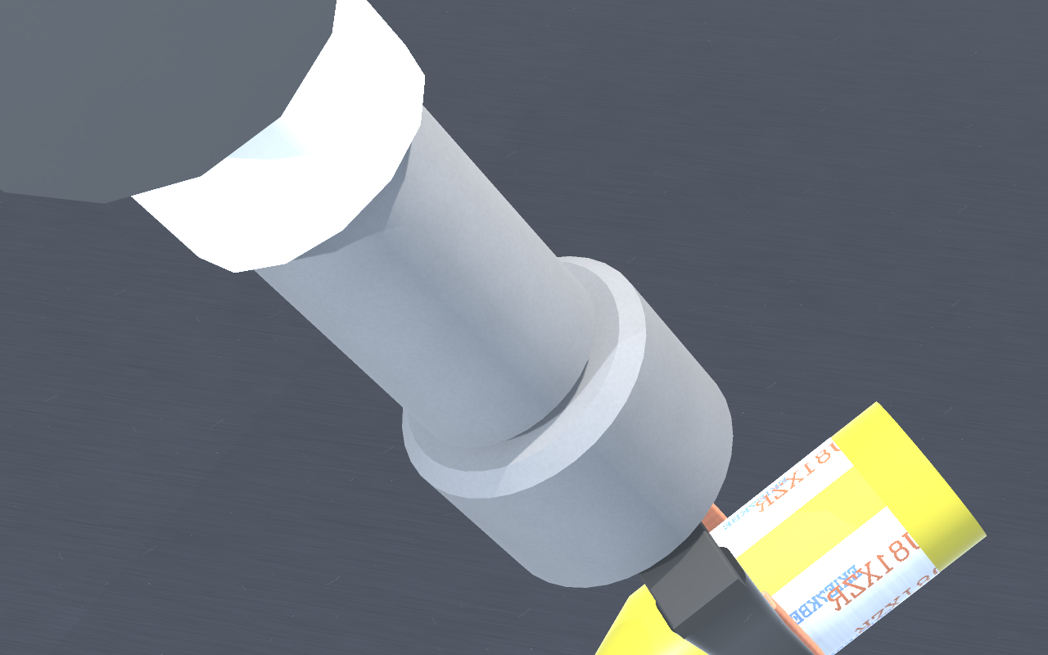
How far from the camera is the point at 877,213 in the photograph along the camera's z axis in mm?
1975

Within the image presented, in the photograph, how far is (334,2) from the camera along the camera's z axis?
0.949 feet

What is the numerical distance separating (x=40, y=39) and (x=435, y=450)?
15.0 cm

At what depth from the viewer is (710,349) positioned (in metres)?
1.799

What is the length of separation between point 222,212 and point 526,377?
7.9 centimetres

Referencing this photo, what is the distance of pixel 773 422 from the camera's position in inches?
67.55

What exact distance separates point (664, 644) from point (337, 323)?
15.0cm

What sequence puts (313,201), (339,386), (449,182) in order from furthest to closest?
(339,386)
(449,182)
(313,201)

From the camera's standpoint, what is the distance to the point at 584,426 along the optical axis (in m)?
0.375

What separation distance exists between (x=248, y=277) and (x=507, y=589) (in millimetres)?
512

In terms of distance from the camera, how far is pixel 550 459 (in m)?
0.375

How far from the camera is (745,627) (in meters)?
0.411

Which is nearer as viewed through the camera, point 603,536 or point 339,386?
point 603,536

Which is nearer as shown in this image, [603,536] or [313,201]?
[313,201]

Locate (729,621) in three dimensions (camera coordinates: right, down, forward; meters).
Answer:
(0.046, 0.065, 0.406)

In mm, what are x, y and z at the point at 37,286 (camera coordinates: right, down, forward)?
(-502, -43, 1883)

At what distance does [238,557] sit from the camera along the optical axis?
1583 mm

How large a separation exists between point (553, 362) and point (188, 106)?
0.362 feet

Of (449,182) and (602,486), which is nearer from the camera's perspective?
(449,182)

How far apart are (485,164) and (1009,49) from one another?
2.247ft

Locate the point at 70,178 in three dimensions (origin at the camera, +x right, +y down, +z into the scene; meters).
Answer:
(-0.071, -0.023, 0.285)

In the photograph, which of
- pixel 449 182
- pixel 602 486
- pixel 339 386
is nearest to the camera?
pixel 449 182

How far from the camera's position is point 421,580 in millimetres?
1562
